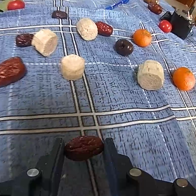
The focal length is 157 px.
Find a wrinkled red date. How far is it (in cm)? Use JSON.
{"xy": [83, 148], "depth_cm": 11.5}
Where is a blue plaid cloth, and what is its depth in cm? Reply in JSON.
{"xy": [34, 108], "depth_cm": 15.0}
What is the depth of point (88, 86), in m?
0.18
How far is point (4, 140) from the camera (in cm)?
12.7
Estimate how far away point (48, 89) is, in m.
0.17
